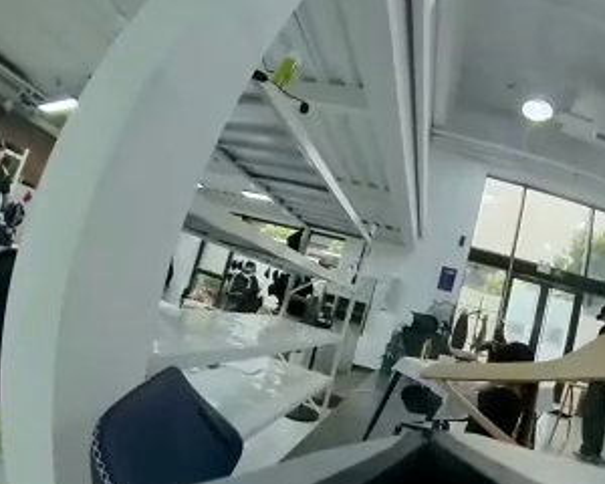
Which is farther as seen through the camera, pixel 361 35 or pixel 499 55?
pixel 499 55

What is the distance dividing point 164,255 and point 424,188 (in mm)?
3409

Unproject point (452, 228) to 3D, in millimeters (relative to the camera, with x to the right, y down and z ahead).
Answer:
(2647, -295, 5042)

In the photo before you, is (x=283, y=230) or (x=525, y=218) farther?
(x=283, y=230)

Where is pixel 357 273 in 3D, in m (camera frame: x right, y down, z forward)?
(0.433, 0.248, 2.438)

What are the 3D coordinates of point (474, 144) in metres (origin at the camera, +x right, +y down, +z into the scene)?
(3.019, -1.939, 4.935)

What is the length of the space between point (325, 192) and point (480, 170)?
189.69 inches

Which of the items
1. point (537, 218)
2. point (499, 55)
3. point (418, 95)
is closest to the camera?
point (418, 95)

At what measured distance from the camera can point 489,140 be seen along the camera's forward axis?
4.946 m

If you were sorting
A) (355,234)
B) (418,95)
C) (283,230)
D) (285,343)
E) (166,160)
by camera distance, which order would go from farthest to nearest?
(283,230), (355,234), (418,95), (285,343), (166,160)

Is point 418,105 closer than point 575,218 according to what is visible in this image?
Yes

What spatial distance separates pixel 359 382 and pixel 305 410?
1.318 metres

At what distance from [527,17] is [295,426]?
5.730 m

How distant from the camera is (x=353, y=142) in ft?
10.015

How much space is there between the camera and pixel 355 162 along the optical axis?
11.351ft

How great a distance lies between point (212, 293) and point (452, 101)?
6.006 metres

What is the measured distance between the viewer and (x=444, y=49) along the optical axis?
3719mm

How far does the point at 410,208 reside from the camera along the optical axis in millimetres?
3515

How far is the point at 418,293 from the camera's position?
495.6cm

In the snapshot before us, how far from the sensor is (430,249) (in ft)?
16.655

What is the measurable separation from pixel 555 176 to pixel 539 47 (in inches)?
103.90

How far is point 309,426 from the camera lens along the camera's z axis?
2519mm

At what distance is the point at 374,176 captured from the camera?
3.619m
